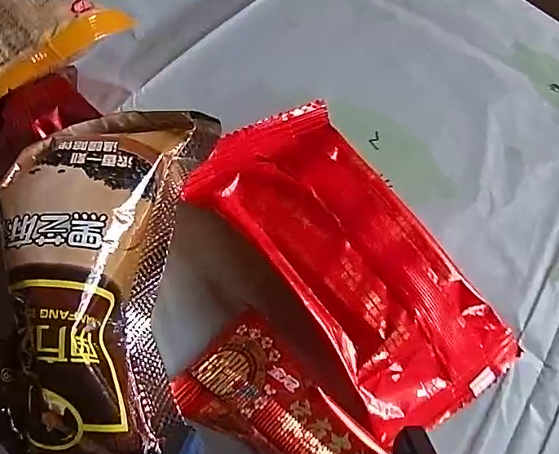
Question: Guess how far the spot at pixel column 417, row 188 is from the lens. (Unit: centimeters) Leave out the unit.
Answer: 18.1

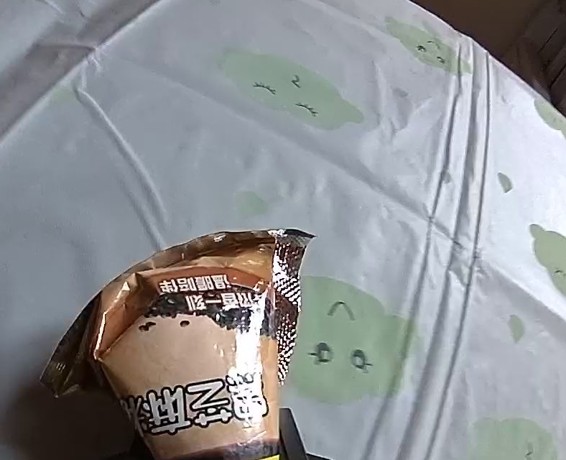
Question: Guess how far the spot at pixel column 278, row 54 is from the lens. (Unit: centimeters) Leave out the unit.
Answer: 21.7

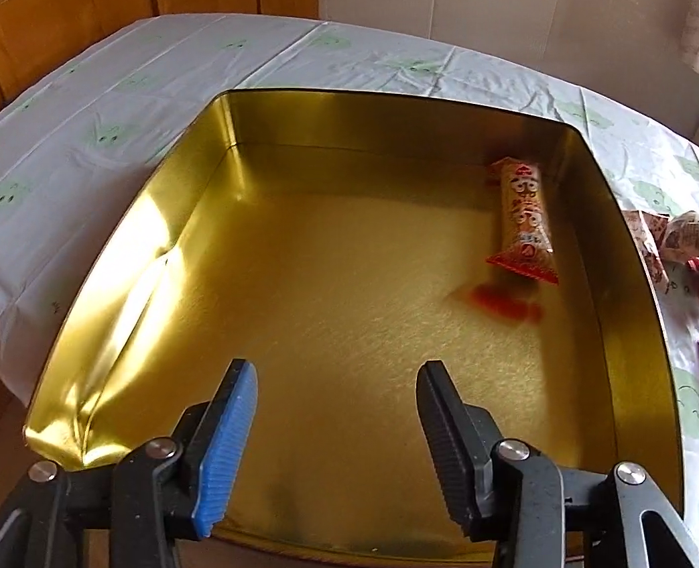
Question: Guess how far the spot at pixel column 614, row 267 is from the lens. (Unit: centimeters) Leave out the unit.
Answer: 20.3

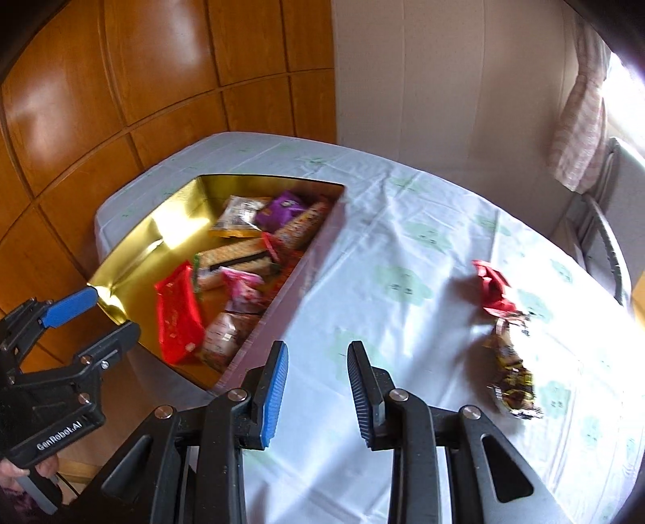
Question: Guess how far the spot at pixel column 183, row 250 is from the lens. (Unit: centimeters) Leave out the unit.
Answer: 31.8

